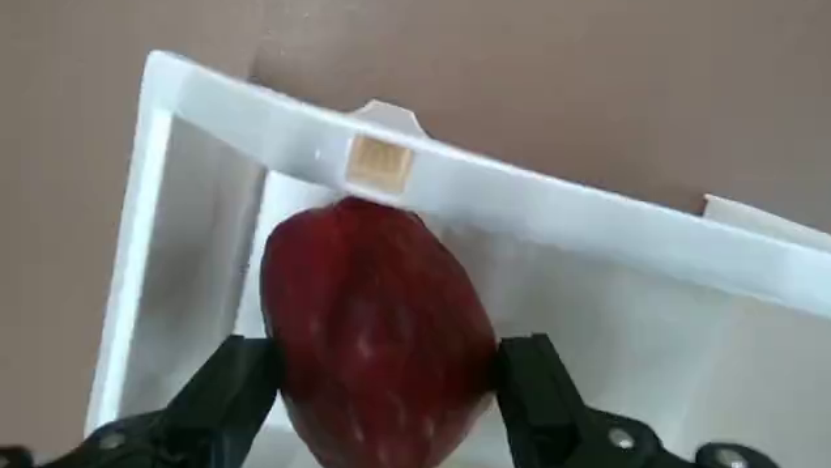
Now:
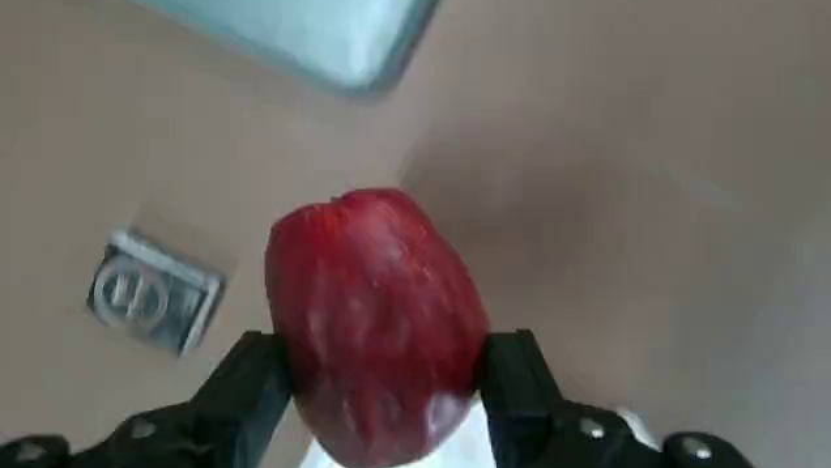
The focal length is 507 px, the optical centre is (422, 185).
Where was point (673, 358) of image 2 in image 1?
[794, 58]
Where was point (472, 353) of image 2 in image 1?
on the gripper
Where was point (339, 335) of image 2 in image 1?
moved
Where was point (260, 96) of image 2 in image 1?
out of view
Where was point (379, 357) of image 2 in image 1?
moved
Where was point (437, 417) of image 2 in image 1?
moved
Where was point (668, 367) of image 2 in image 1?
[787, 78]
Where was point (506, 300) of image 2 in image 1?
out of view
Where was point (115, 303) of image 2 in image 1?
out of view
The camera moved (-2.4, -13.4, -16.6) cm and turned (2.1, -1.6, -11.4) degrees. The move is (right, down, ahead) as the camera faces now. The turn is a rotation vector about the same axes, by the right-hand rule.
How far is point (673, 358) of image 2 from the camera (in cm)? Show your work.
Match in image 1: (794, 58)
Lens distortion: small
Corrected for the turn = (794, 58) rotated by (-2.1, 1.6, 11.4) degrees = (830, 153)
Shift in y = 153 - 358 = -205 px
Pixels from centre = 153 - 185 = -32 px
Depth = (focal length × move down - pixels from centre × move ahead) / shift = (507 × (-13.4) - (-32) × (-16.6)) / (-205) = (-6793.8 - 531.2) / (-205) = -7325 / (-205) = 35.7 cm
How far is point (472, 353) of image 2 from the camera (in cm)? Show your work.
Match in image 1: it moves with the camera, so can't triangulate
Depth by eye ≈ 13.1 cm
